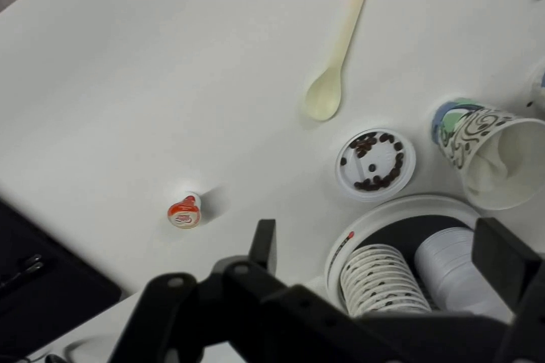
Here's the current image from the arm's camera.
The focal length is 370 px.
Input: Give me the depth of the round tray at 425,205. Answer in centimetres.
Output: 44 cm.
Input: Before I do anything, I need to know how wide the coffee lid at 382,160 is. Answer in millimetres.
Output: 88 mm.
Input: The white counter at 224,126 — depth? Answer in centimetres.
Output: 38 cm.
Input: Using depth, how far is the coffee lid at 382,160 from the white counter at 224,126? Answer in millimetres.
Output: 179 mm.
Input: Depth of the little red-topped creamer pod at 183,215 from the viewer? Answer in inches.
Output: 15 in.
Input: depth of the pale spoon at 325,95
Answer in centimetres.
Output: 37 cm.
